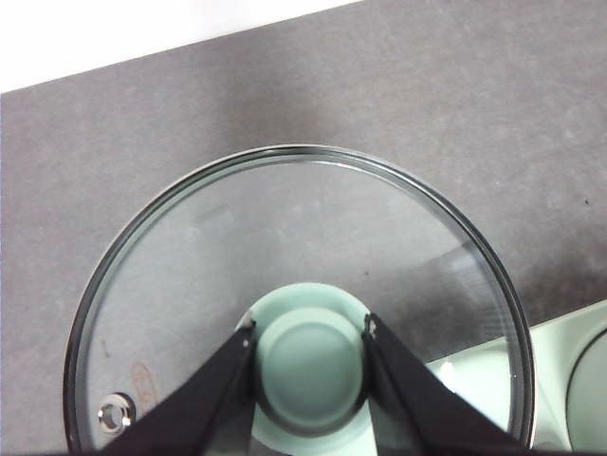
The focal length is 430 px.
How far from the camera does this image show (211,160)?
42.2 cm

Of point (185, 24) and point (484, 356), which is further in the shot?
point (185, 24)

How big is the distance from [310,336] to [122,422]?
0.08m

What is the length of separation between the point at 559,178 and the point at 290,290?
1.304 ft

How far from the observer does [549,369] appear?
311 mm

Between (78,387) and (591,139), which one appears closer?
(78,387)

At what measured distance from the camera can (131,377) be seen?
151 mm

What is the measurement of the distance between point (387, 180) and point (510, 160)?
31.6 cm

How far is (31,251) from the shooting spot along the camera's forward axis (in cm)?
39.1

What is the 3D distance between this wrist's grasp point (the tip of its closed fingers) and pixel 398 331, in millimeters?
266

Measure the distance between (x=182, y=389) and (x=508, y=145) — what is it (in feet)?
1.40

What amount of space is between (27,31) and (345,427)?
44.8 centimetres

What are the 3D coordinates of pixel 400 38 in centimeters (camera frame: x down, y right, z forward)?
(-20.6, 9.8, 47.0)

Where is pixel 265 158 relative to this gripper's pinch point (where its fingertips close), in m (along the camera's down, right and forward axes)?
(-0.056, -0.018, 0.037)

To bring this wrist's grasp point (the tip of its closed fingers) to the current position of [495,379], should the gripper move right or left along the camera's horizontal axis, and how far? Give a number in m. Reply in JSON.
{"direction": "right", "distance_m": 0.099}

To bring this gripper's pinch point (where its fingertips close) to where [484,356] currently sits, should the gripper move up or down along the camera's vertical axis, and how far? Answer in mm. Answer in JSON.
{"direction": "down", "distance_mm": 41}

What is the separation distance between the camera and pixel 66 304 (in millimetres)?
378

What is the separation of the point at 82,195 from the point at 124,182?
39mm

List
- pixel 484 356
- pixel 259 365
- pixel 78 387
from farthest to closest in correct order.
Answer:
pixel 484 356 → pixel 78 387 → pixel 259 365

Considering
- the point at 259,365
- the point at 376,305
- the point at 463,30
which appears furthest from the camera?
the point at 463,30

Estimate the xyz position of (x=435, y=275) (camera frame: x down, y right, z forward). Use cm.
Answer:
(4.2, 11.3, 38.9)

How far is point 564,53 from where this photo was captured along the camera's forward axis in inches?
18.31

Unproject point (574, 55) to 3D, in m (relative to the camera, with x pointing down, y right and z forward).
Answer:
(-0.186, 0.284, 0.465)

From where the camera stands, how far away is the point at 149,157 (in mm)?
422

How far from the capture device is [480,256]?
158mm

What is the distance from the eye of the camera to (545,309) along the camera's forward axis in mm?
383

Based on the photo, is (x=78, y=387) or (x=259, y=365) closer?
(x=259, y=365)
